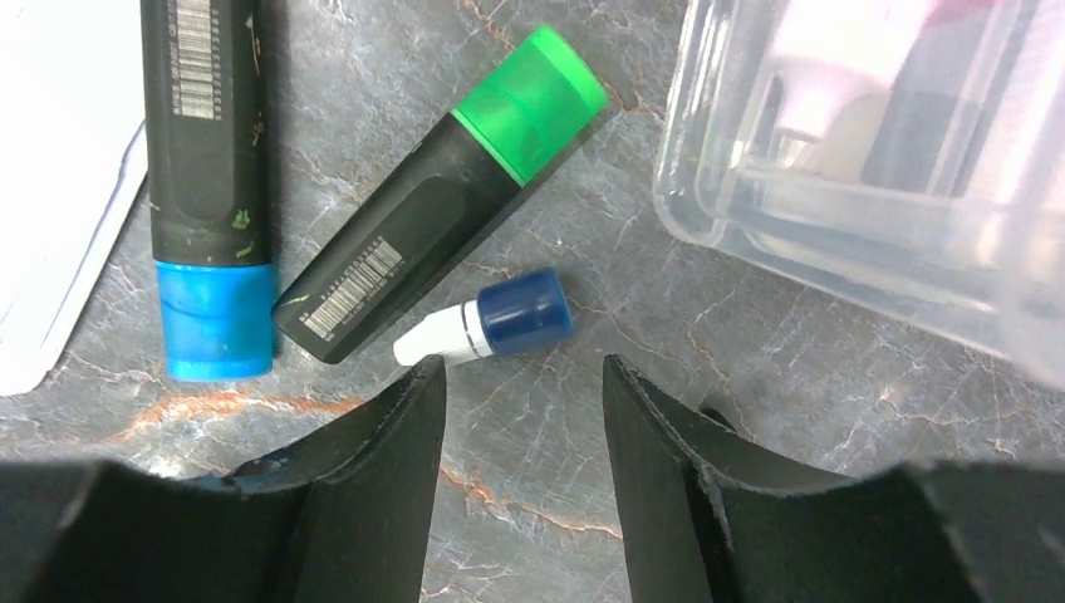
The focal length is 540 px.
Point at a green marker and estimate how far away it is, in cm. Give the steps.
Location: (420, 222)
Edges: (305, 348), (576, 55)
Span in pixels = √((576 - 305)² + (348 - 55)²) = 399 px
Actual span ≈ 10.5 cm
Distance from the camera = focal length × actual span / span in pixels = 540 × 10.5 / 399 = 14.2 cm
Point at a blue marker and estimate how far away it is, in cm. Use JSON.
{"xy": [205, 103], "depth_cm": 12.5}
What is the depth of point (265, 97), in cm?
13.3
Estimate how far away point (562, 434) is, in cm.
18.0
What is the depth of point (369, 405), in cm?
10.5
